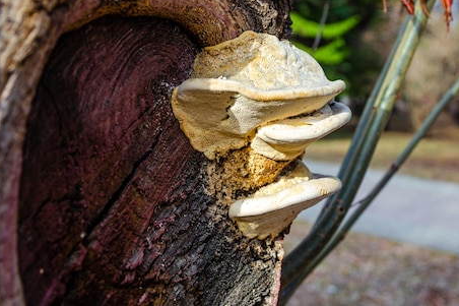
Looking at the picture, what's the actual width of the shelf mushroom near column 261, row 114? My estimate is 0.115 m.
